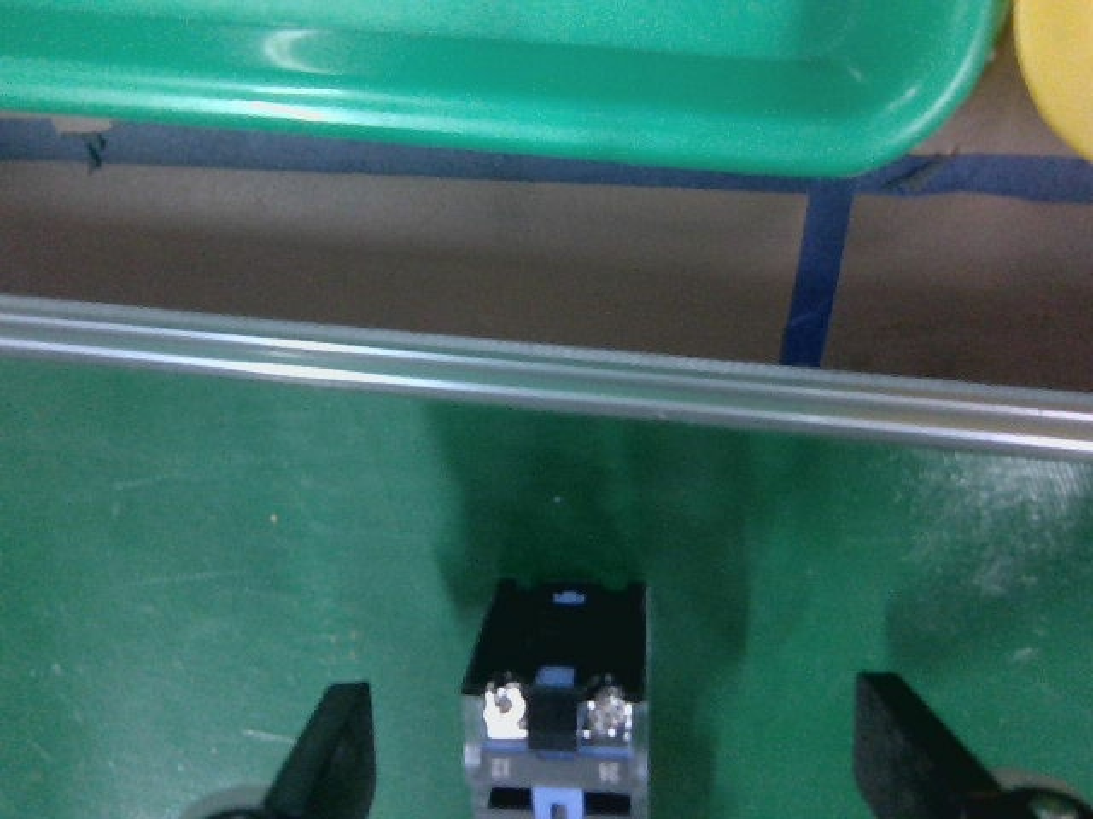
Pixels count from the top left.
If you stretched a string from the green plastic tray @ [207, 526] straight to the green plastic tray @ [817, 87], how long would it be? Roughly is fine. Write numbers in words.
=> fifteen centimetres
